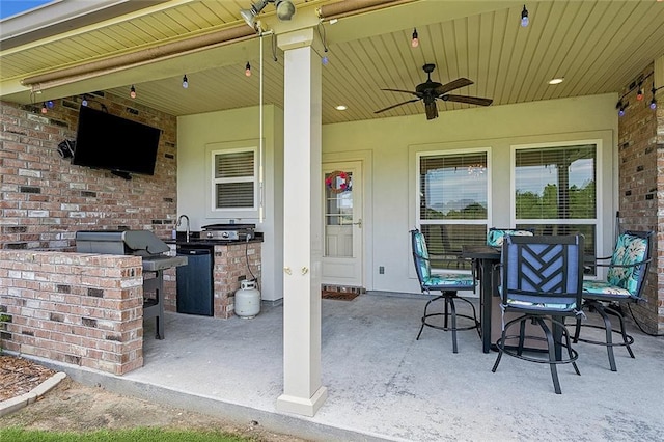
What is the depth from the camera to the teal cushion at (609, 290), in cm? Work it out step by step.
Edges: (582, 287), (629, 292)
Actual size parallel to the image plane ≈ 37.1 cm
Size in pixels = sqrt((629 - 582)^2 + (292 - 287)^2) = 47 px
Focal length ≈ 360 px
Distance = focal length * actual size / size in pixels = 360 * 37.1 / 47 = 284.2 cm
